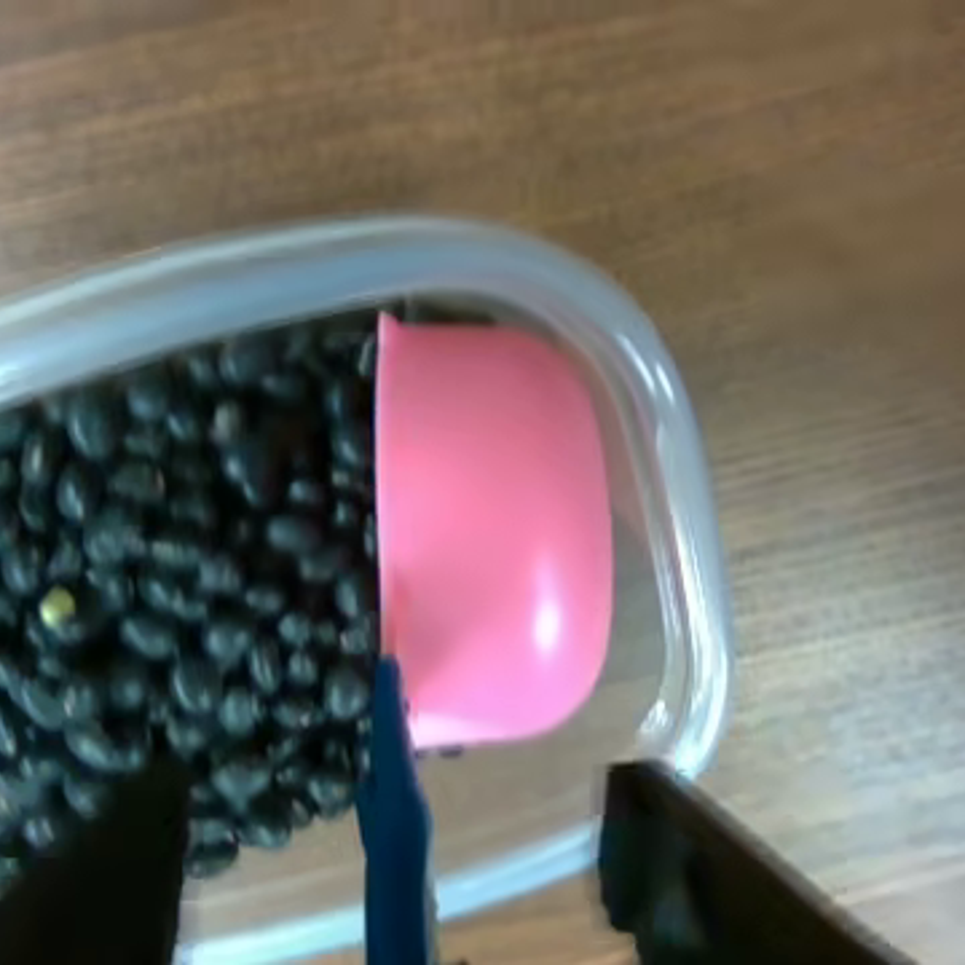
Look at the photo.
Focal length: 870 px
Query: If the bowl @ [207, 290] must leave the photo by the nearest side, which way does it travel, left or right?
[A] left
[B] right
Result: [A] left
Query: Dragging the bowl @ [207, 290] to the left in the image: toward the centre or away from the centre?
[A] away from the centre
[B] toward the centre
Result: [A] away from the centre
